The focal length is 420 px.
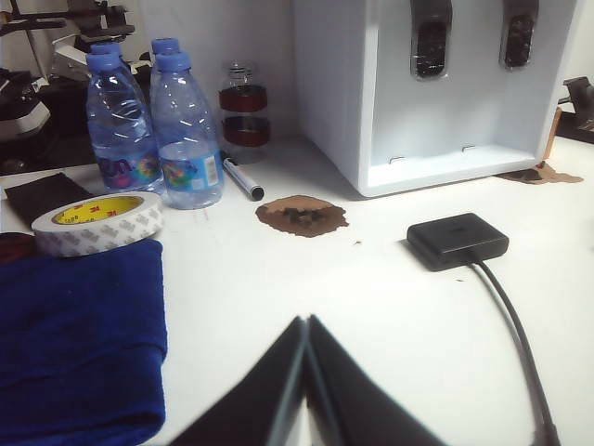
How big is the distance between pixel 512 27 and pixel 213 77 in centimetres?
38.8

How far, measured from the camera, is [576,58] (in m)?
0.803

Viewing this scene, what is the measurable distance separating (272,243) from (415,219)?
6.07 inches

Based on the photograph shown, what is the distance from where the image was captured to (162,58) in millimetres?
423

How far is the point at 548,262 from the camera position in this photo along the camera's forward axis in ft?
1.228

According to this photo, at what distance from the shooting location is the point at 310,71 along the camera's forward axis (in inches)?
22.71

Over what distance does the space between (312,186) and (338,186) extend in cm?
3.3

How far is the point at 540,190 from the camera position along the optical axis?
0.491 meters

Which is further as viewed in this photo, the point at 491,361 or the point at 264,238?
the point at 264,238

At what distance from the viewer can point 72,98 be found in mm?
3442

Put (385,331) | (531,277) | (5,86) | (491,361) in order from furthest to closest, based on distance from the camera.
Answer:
(5,86), (531,277), (385,331), (491,361)

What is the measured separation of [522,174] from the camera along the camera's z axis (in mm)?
530

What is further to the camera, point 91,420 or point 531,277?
point 531,277

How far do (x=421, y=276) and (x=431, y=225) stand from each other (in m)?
0.056

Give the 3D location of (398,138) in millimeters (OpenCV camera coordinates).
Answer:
(114, -104, 514)

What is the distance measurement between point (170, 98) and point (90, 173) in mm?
228

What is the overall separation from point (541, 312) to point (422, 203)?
0.186m

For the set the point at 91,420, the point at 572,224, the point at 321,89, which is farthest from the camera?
the point at 321,89

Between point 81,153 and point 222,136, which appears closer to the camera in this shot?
point 222,136

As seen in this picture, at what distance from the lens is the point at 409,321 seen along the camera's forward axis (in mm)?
320

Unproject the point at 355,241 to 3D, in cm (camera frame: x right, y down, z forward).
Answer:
(5.0, 1.7, 41.7)

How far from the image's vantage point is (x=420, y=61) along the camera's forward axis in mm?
427

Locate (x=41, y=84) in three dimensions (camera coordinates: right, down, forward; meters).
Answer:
(-2.508, -1.334, 4.019)
